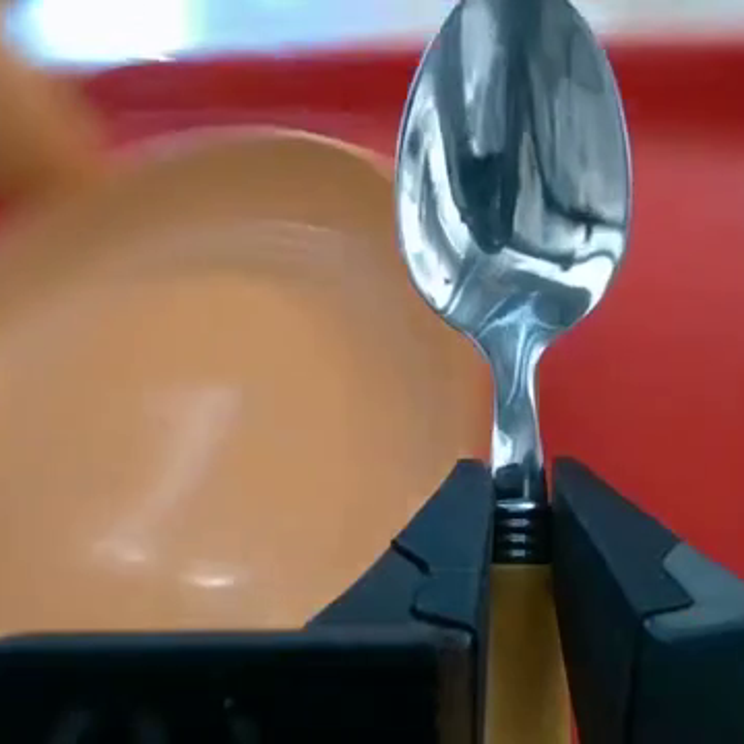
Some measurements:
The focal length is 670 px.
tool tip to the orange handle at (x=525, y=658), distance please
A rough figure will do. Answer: 0.03 m.
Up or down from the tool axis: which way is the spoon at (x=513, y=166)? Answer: Up.
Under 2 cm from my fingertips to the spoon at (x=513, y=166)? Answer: Nope.
